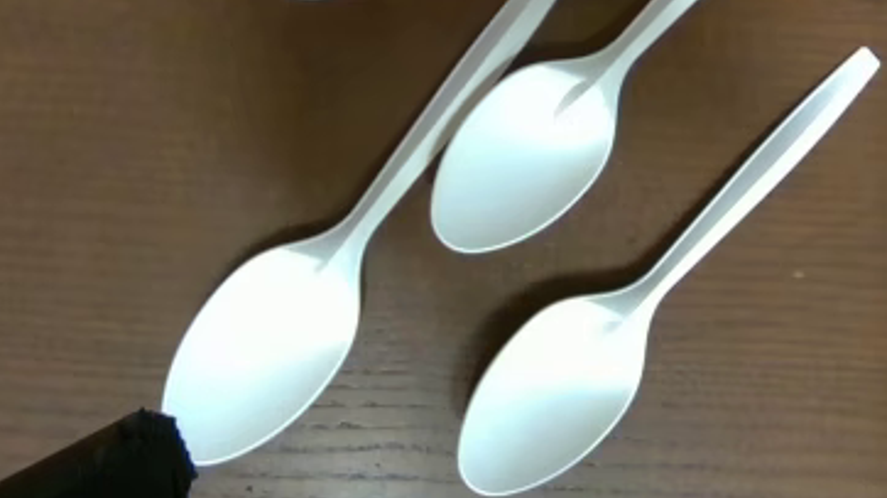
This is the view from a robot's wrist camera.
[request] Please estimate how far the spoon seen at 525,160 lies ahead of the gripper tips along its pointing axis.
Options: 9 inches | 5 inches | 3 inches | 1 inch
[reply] 5 inches
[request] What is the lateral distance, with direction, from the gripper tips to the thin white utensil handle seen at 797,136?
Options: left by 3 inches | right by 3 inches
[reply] right by 3 inches
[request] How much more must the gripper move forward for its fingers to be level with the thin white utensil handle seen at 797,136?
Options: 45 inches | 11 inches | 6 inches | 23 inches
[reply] 6 inches
